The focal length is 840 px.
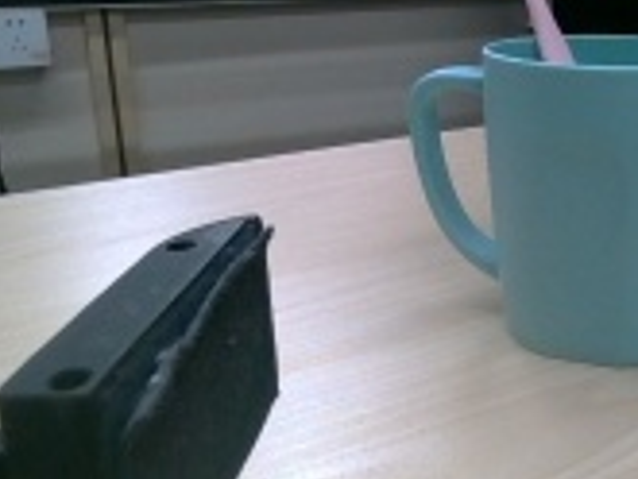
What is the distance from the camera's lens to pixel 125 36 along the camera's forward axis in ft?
4.80

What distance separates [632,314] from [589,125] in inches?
2.60

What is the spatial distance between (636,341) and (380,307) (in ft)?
0.34

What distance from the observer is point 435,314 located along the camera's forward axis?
0.32 m

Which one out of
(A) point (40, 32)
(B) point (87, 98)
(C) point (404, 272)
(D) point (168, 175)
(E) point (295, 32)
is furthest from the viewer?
(E) point (295, 32)

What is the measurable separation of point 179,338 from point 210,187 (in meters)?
0.43

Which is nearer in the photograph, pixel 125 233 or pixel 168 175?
pixel 125 233

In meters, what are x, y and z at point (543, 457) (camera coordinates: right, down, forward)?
(0.062, 0.061, 0.226)

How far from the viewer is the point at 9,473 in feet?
0.24

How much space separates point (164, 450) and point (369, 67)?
163.5cm

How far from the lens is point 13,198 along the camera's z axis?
499mm

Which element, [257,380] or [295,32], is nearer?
[257,380]

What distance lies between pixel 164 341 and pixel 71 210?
41.0 cm

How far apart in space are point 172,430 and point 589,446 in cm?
17.9

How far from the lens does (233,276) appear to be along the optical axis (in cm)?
9.2

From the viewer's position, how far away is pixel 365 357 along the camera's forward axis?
0.955 feet

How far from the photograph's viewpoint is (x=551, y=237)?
25.9cm

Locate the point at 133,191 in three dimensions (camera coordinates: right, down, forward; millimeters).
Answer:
(-100, -28, 505)

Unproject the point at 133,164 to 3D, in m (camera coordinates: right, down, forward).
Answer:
(-0.303, -0.130, 1.528)

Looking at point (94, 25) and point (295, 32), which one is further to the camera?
point (295, 32)

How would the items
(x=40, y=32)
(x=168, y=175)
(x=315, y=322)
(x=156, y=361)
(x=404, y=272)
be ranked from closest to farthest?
(x=156, y=361) → (x=315, y=322) → (x=404, y=272) → (x=168, y=175) → (x=40, y=32)

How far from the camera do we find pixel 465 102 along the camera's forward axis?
70.83 inches

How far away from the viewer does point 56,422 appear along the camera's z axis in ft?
0.23
